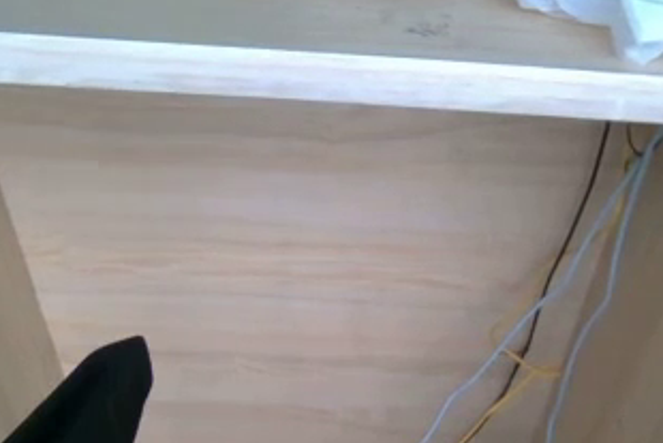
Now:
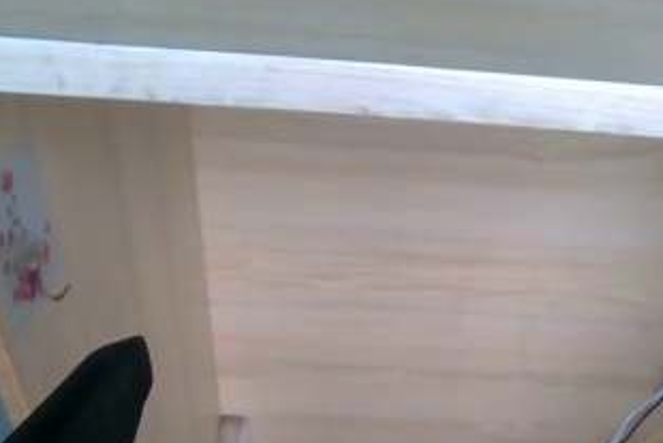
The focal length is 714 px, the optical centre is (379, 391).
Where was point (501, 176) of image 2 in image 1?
[289, 158]
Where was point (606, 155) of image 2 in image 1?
[389, 136]
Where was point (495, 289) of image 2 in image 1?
[312, 273]
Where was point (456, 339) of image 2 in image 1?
[286, 323]
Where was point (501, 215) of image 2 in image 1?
[299, 197]
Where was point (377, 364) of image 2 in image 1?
[214, 349]
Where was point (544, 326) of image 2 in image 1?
[372, 310]
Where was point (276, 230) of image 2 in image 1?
[81, 214]
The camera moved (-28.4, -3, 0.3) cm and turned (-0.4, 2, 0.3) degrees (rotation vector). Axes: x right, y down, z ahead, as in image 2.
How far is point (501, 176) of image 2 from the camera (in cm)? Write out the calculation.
Match in image 1: (289, 158)
Lens distortion: small
Without the rotation = (289, 158) rotated by (0.4, -2, -0.3) degrees = (262, 152)
Disparity in x = 262 − 501 = -239 px
Pixels from centre = 262 − 379 = -117 px
Depth = (focal length × move right − pixels from centre × move ahead) ÷ disparity = (714 × (-28.4) − (-117) × 0.3) ÷ (-239) = (-20277.6 − (-35.1)) ÷ (-239) = -20242.5 ÷ (-239) = 84.7 cm
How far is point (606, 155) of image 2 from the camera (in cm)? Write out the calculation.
Match in image 1: (389, 136)
Lens distortion: small
Without the rotation = (389, 136) rotated by (0.4, -2, -0.3) degrees = (363, 130)
Disparity in x = 363 − 606 = -243 px
Pixels from centre = 363 − 379 = -16 px
Depth = (focal length × move right − pixels from centre × move ahead) ÷ disparity = (714 × (-28.4) − (-16) × 0.3) ÷ (-243) = (-20277.6 − (-4.8)) ÷ (-243) = -20272.8 ÷ (-243) = 83.4 cm
